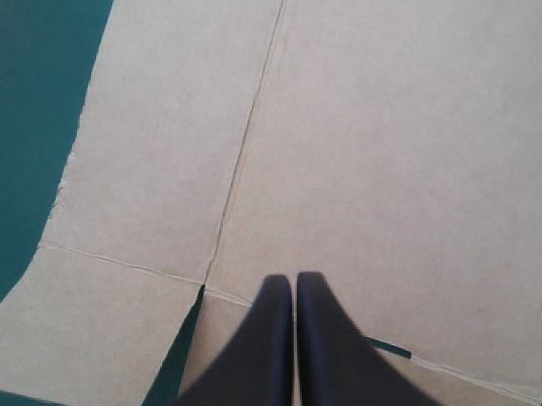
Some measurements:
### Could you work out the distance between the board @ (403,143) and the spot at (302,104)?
0.062 meters

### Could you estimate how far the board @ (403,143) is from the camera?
0.265 meters

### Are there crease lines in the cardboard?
Yes, there are.

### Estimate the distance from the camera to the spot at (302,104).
0.285 meters

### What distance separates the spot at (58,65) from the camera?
0.344 meters

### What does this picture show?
A pair of dark gripper fingers is seen above a creased piece of brown cardboard lying on a dark teal surface.

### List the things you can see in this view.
Flattened cardboard, dark teal surface, dark gripper fingers

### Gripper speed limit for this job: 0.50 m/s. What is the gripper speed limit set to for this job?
0.50 m/s

